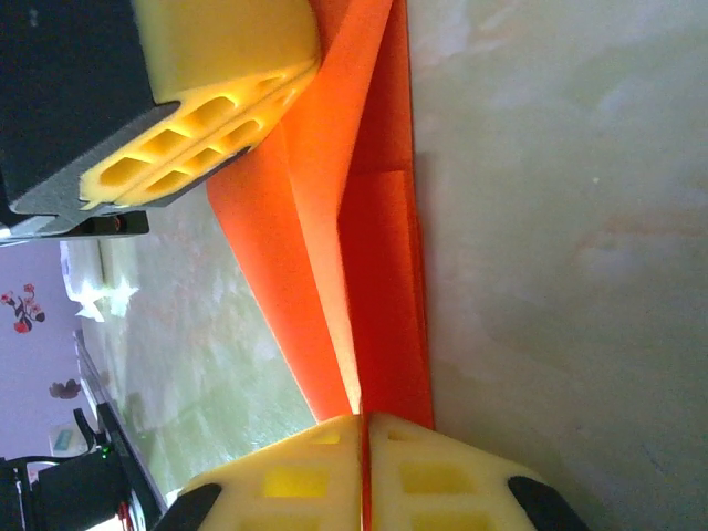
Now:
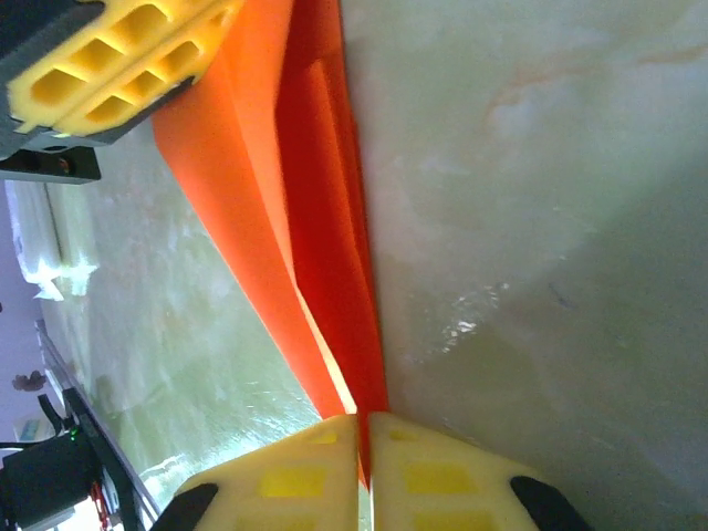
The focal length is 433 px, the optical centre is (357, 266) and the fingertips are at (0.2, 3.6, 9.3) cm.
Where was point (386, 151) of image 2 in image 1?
[455, 263]
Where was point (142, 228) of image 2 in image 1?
[187, 273]
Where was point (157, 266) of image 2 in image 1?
[201, 313]
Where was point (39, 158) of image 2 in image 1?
[95, 222]
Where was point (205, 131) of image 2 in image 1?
[257, 195]
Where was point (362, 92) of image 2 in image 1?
[432, 201]
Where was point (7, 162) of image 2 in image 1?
[67, 233]
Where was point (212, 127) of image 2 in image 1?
[266, 193]
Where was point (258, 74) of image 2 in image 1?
[319, 156]
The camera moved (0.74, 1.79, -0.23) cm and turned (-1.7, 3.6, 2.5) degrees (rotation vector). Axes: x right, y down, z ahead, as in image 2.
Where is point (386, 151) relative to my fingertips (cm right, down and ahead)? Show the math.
Match in image 1: (455, 263)
Lens distortion: small
Without the rotation = (455, 263) rotated by (1.7, -3.6, -2.5) degrees = (426, 247)
Shift in y = 247 - 151 = 96 px
Pixels from centre = 247 - 266 = -19 px
Depth = (focal length * move down - pixels from centre * move ahead) / shift = (433 * 1.79 - (-19) * (-0.23)) / 96 = (775.07 - 4.37) / 96 = 770.7 / 96 = 8.0 cm
Right of the camera = (x - centre x) * depth / focal length = (386 - 357) * 8.0 / 433 = 0.5 cm
Down from the camera = (y - centre y) * depth / focal length = (151 - 266) * 8.0 / 433 = -2.1 cm
From the fingertips = (right, down, depth) - fingertips = (0.5, -2.1, 8.0) - (0.2, 3.6, 9.3) = (0.3, -5.7, -1.3) cm
Would the fingertips close on that exact spot? no
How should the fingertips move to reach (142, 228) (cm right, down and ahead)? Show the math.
Match in image 1: (187, 273)
Lens distortion: small
Without the rotation = (187, 273) rotated by (1.7, -3.6, -2.5) degrees = (155, 268)
Shift in y = 268 - 228 = 40 px
Pixels from centre = 268 - 266 = 2 px
Depth = (focal length * move down - pixels from centre * move ahead) / shift = (433 * 1.79 - 2 * (-0.23)) / 40 = (775.07 - (-0.46)) / 40 = 775.53 / 40 = 19.4 cm
Right of the camera = (x - centre x) * depth / focal length = (142 - 357) * 19.4 / 433 = -9.6 cm
Down from the camera = (y - centre y) * depth / focal length = (228 - 266) * 19.4 / 433 = -1.7 cm
From the fingertips = (right, down, depth) - fingertips = (-9.6, -1.7, 19.4) - (0.2, 3.6, 9.3) = (-9.8, -5.3, 10.1) cm
Would the fingertips close on that exact spot? no
